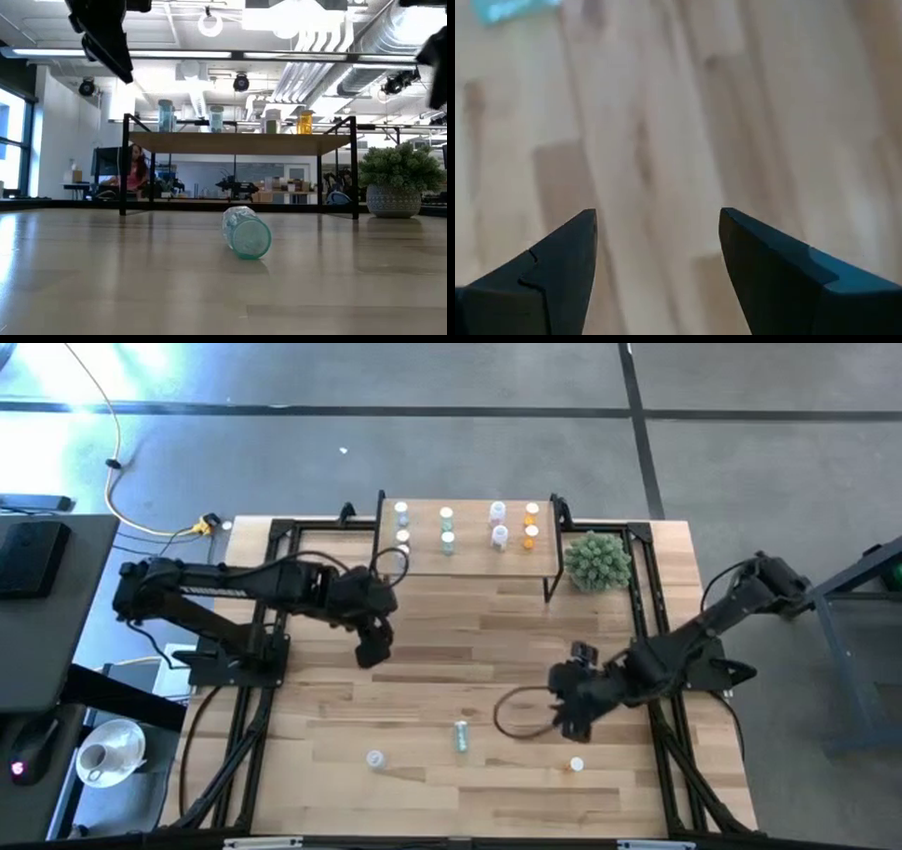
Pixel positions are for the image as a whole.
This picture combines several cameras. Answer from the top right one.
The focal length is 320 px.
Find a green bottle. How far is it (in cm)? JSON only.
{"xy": [514, 4], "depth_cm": 23.8}
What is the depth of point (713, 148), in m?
0.24
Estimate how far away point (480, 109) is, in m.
0.24
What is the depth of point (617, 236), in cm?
22.8
